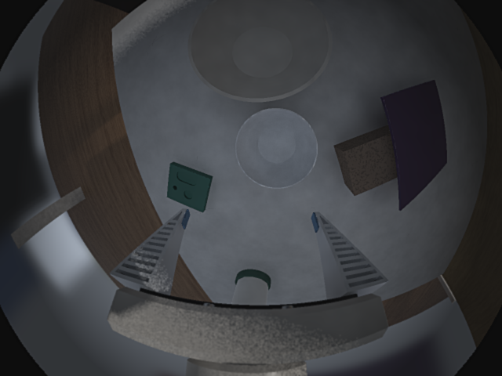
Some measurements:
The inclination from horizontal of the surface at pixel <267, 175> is 58 deg.
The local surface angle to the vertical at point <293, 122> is 34 deg.
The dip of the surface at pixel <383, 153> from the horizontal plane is 0 deg.
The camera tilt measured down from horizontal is 64 deg.
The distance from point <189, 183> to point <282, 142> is 178 mm.
